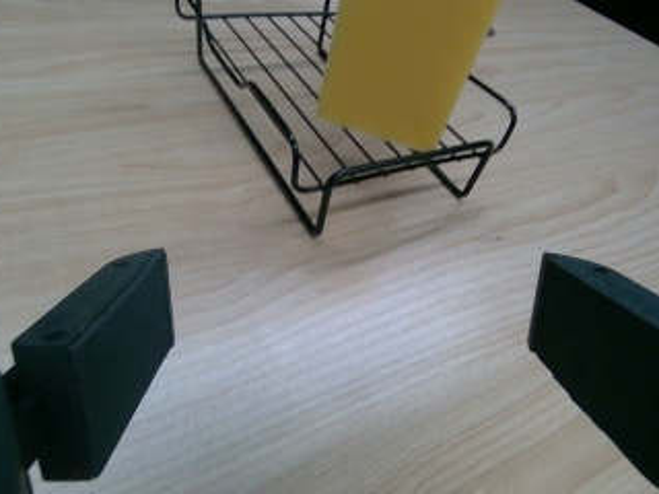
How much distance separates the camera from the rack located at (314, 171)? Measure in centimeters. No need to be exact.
28 cm or so.
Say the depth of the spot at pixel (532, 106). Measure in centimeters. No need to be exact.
About 40 cm.
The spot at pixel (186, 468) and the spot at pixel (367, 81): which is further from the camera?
Farther: the spot at pixel (367, 81)
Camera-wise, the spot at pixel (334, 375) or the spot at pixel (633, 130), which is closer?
The spot at pixel (334, 375) is the nearer one.
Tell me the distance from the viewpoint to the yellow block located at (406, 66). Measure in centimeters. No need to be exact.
The depth is 22 cm.
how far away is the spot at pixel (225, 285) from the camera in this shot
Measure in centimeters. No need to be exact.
The spot at pixel (225, 285) sits about 21 cm away.
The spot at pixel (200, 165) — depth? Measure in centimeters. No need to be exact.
Looks like 26 cm.
